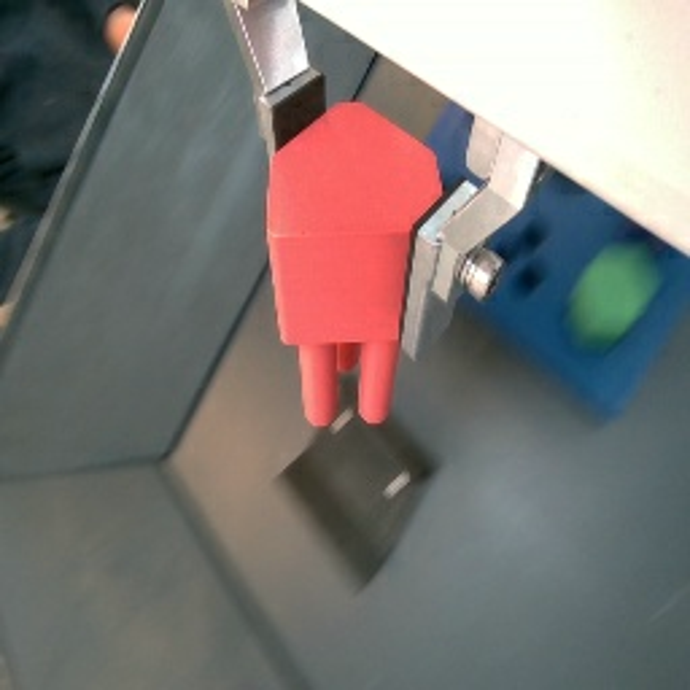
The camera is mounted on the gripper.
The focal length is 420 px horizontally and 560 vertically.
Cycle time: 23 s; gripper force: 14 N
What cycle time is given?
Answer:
23 s
Distance of point 314,437 from camera < 200 mm? (Y/N)
Answer:
N
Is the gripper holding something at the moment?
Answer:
Yes, the gripper is holding an object between its fingers.
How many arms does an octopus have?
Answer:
Eight arms
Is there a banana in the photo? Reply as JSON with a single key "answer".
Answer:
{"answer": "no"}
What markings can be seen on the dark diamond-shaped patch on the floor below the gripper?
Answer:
It has two small, light-coloured dashes on it.
